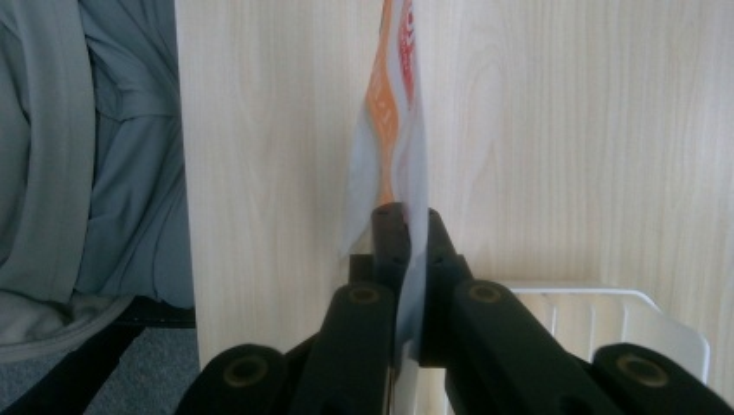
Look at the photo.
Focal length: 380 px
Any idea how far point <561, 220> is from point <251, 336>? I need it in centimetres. 29.3 cm
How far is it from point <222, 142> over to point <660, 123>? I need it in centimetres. 37.6 cm
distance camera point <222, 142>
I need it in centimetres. 31.3 cm
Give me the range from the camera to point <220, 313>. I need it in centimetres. 32.9 cm
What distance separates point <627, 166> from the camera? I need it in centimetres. 32.7 cm
